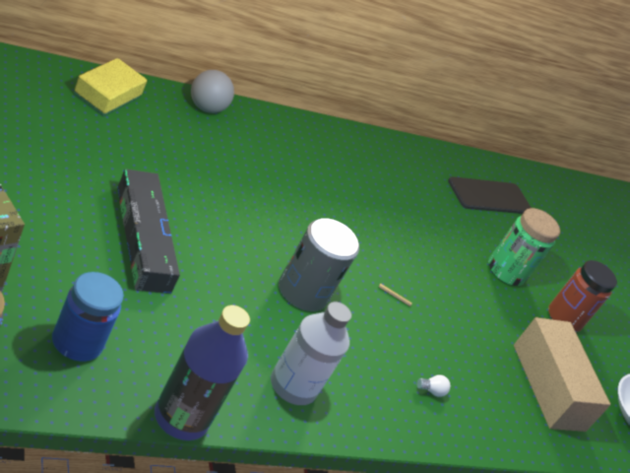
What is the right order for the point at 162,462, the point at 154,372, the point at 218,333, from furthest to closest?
the point at 162,462 > the point at 154,372 > the point at 218,333

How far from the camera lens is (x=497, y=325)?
63.98 inches

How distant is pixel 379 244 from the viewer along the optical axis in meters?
1.649

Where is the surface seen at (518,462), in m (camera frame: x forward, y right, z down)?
(1.433, 0.266, 0.296)

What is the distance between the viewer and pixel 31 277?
51.93 inches

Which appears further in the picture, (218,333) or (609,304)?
(609,304)

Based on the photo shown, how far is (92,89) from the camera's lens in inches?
62.40

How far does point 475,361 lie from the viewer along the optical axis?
5.072ft

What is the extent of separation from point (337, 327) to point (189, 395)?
0.649 ft

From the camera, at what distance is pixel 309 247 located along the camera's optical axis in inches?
55.81

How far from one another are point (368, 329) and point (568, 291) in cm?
35.1

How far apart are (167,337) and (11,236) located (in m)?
0.283

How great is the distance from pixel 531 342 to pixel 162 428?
59.1 cm

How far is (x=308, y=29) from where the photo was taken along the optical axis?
1730 mm

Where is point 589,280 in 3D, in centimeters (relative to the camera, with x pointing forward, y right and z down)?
(162.6, 40.8, 6.5)

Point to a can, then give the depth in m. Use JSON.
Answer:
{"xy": [318, 264], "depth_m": 1.419}

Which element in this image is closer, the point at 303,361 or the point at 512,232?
the point at 303,361

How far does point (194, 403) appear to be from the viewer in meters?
1.196
